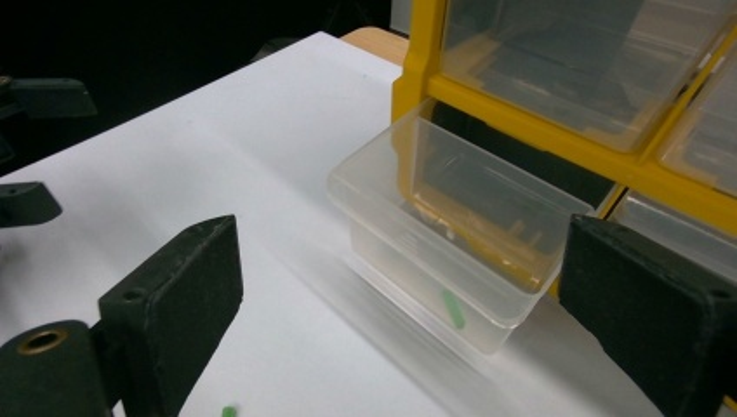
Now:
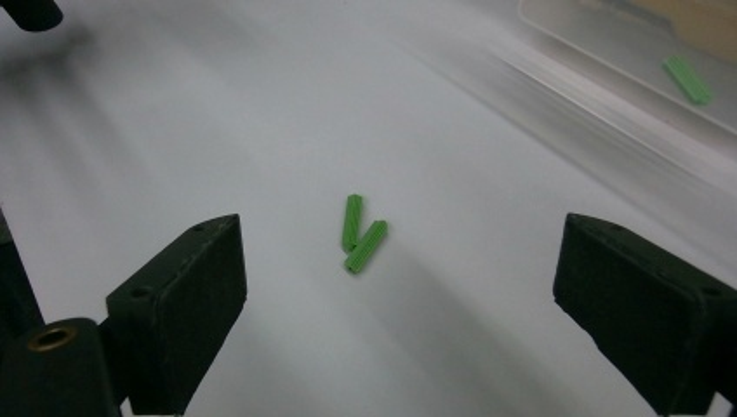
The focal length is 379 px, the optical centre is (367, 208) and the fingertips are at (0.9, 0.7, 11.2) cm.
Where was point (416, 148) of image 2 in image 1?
[280, 356]
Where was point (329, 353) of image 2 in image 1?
out of view
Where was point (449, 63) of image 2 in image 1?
[312, 273]
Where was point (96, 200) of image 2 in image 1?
out of view
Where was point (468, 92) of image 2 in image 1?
[324, 301]
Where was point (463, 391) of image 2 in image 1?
out of view
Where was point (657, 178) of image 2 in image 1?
[449, 372]
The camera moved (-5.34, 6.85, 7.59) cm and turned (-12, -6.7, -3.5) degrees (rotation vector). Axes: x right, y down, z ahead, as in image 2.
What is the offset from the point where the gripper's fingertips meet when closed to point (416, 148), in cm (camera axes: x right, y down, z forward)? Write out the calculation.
Same point in image 1: (280, 356)
Lens distortion: small
Corrected for the turn = (280, 356) rotated by (12, 6.7, 3.5) degrees = (323, 264)
Disparity in y = 264 - 148 = 116 px
Pixels from centre = 264 - 208 = 56 px
Depth = (focal length × move down - pixels from centre × move ahead) / disparity = (379 × 6.85 - 56 × 7.59) / 116 = (2596.15 - 425.04) / 116 = 2171.11 / 116 = 18.7 cm
Right of the camera = (x - centre x) × depth / focal length = (416 - 367) × 18.7 / 379 = 2.4 cm
Down from the camera = (y - centre y) × depth / focal length = (148 - 208) × 18.7 / 379 = -3.0 cm
Offset = (right, down, depth) - fingertips = (2.4, -3.0, 18.7) - (0.9, 0.7, 11.2) = (1.5, -3.7, 7.5) cm
Between the fingers? no
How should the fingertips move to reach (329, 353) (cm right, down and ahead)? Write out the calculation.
Same point in image 1: out of view, so can't triangulate
Estimated depth ≈ 14.1 cm
Right of the camera = (x - centre x) × depth / focal length = (329 - 367) × 14.1 / 379 = -1.4 cm
Down from the camera = (y - centre y) × depth / focal length = (353 - 208) × 14.1 / 379 = 5.4 cm
Offset = (right, down, depth) - fingertips = (-1.4, 5.4, 14.1) - (0.9, 0.7, 11.2) = (-2.3, 4.7, 2.9) cm
Between the fingers? no
